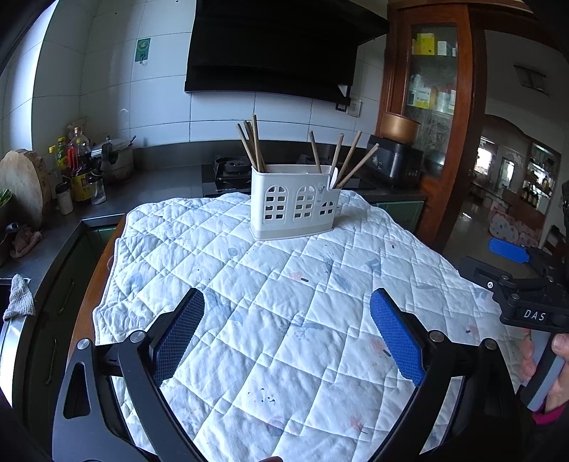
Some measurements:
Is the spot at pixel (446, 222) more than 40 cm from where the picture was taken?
Yes

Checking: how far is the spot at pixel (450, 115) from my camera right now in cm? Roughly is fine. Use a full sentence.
By my estimate, the spot at pixel (450, 115) is 84 cm from the camera.

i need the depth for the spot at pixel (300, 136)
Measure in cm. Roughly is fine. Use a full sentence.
In this image, the depth of the spot at pixel (300, 136) is roughly 118 cm.

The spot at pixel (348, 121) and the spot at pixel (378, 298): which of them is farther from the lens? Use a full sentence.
Of the spot at pixel (348, 121) and the spot at pixel (378, 298), the one farther from the camera is the spot at pixel (348, 121).

